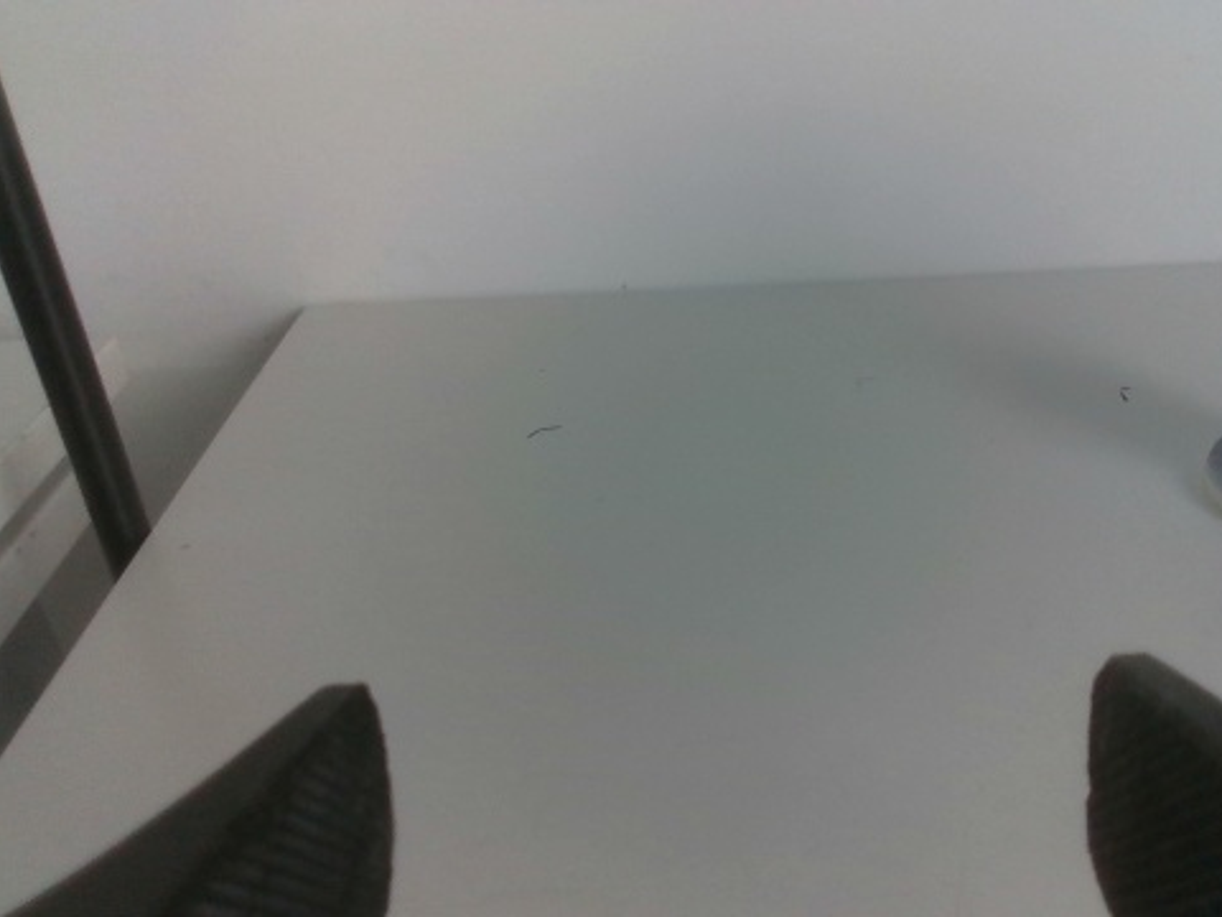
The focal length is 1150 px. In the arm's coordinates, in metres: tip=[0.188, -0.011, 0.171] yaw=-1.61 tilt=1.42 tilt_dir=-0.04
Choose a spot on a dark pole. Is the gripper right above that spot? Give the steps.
Dark pole: at (36, 281)
Where the gripper would land: below the picture
Offset right in the picture ≈ -0.241 m
Offset up in the picture ≈ 0.303 m
Picture right, in the arm's axes = (cos(yaw), sin(yaw)) = (cos(-1.61), sin(-1.61)) = (-0.039, -0.999)
Picture up, in the arm's axes = (-sin(yaw), cos(yaw)) = (0.999, -0.039)
Move = offset right * picture right + offset up * picture up = -0.241 * (-0.039, -0.999) + 0.303 * (0.999, -0.039) = (0.312, 0.229) m
New position = tip + move = (0.188, -0.011) + (0.312, 0.229) = (0.500, 0.218) m
Length of the move = sqrt(0.312^2 + 0.229^2) = 0.387 m
Lined up (within 0.02 m)? 0.387 >= 0.02, so no
